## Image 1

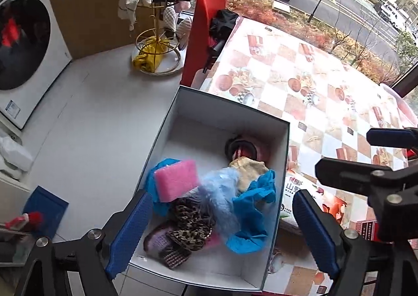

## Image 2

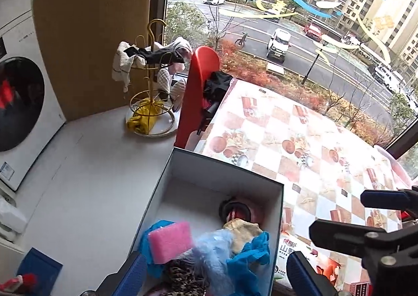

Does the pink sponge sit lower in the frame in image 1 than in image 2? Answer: No.
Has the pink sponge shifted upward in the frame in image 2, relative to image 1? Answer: No.
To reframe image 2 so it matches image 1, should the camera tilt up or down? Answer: Down.
